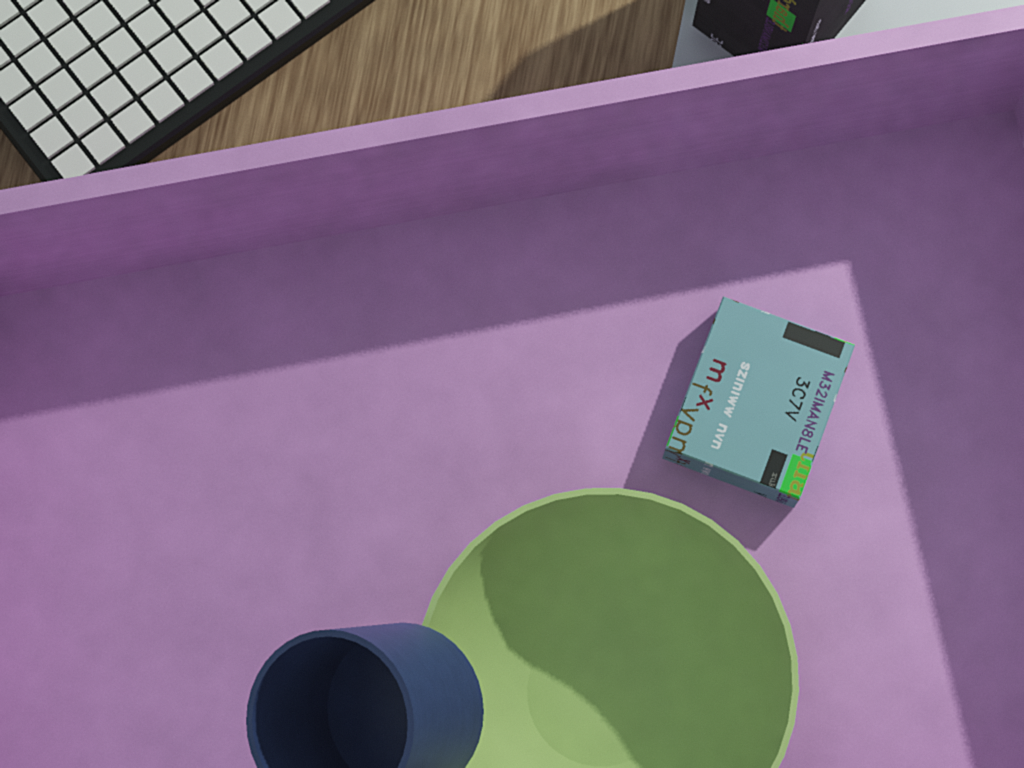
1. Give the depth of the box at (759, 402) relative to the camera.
114.0 cm
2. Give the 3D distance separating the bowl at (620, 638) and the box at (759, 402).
13.7 cm
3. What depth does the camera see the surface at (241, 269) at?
117.9 cm
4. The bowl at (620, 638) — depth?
112.9 cm
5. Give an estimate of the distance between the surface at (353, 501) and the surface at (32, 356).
18.2 cm
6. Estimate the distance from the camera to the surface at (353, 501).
114.9 cm
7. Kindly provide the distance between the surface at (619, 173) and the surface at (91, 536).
32.6 cm
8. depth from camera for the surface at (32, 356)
116.6 cm
